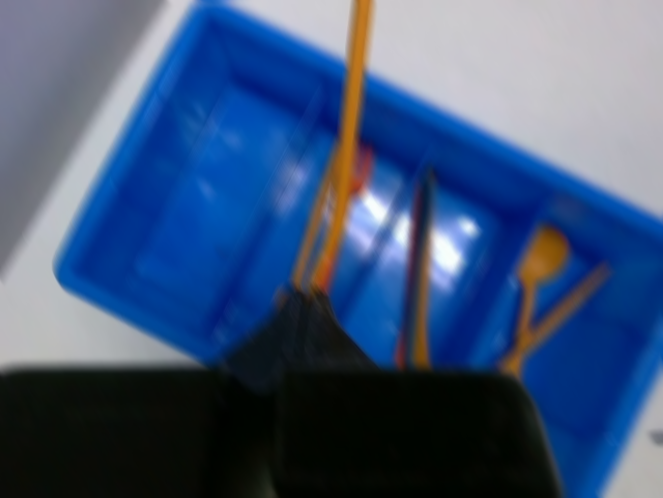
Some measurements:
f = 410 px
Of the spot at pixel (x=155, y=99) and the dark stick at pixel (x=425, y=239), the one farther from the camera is the dark stick at pixel (x=425, y=239).
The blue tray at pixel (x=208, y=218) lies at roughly thirty-two centimetres from the camera.
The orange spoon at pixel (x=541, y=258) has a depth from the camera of thirty centimetres.
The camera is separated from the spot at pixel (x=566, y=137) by thirty-two centimetres.
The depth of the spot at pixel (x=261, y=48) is twenty-six centimetres.
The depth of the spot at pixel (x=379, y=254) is thirty-one centimetres.
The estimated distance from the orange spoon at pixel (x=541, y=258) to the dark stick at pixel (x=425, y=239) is nine centimetres.
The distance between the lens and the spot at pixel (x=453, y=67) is thirty-three centimetres.
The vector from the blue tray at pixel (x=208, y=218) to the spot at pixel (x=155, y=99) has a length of ten centimetres.
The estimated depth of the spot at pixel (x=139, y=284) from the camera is thirty-one centimetres.
